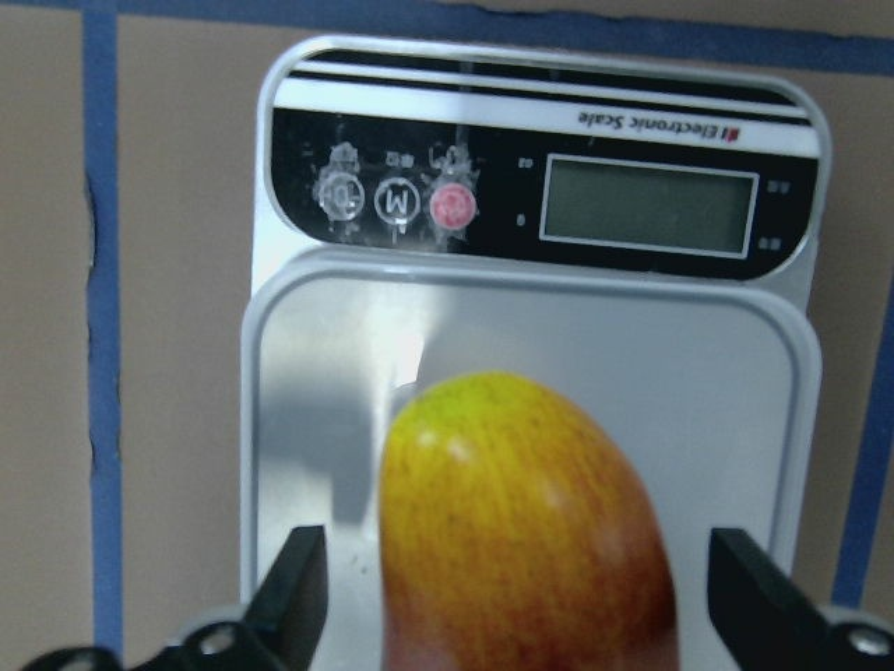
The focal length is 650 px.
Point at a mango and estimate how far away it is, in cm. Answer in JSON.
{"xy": [524, 531], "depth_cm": 11.5}
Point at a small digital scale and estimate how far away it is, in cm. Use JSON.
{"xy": [699, 364], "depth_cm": 16.4}
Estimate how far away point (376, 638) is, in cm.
18.0
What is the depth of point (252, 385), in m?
0.165
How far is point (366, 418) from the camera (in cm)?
16.7
